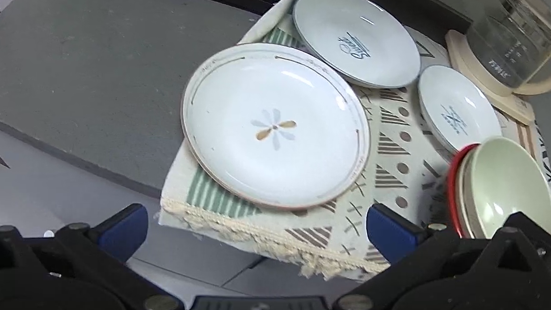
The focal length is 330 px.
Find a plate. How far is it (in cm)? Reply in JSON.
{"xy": [273, 122], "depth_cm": 35.1}
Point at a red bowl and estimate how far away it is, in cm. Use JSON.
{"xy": [461, 154], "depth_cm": 29.3}
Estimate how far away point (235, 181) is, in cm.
29.2
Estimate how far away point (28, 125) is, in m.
0.293
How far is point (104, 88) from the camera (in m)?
0.340
